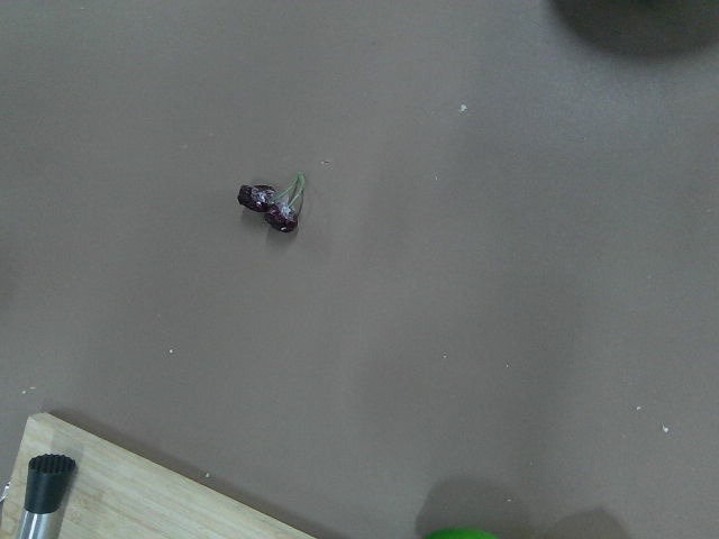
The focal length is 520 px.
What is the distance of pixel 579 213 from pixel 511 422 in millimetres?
146

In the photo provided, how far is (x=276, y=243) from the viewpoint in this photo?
400 millimetres

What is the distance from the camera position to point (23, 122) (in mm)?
473

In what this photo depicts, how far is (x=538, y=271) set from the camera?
0.349m

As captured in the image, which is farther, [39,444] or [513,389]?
[39,444]

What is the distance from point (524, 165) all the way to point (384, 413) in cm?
19.9

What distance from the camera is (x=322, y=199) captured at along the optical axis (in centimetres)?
39.2

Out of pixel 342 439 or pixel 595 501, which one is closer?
pixel 595 501

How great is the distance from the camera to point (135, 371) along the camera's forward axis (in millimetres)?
425

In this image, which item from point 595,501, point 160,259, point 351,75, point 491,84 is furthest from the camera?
point 160,259

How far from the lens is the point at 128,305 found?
431 mm

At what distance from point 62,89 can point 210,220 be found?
0.197m

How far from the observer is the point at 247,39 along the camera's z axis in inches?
16.46

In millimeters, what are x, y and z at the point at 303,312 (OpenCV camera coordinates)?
(-43, 34, 391)

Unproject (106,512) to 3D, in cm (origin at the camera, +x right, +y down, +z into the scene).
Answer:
(-19.9, 19.2, 40.5)

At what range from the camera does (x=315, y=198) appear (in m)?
0.394

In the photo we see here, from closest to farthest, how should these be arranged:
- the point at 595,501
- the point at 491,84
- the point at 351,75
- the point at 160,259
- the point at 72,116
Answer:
the point at 595,501 → the point at 491,84 → the point at 351,75 → the point at 160,259 → the point at 72,116

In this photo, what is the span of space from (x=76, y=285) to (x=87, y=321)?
0.108ft

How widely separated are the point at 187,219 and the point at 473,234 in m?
0.228

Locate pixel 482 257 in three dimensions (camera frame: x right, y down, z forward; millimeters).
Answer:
(84, -7, 359)

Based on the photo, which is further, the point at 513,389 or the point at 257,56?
the point at 257,56

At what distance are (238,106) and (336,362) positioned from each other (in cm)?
21.7

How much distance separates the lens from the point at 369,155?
38.5 centimetres
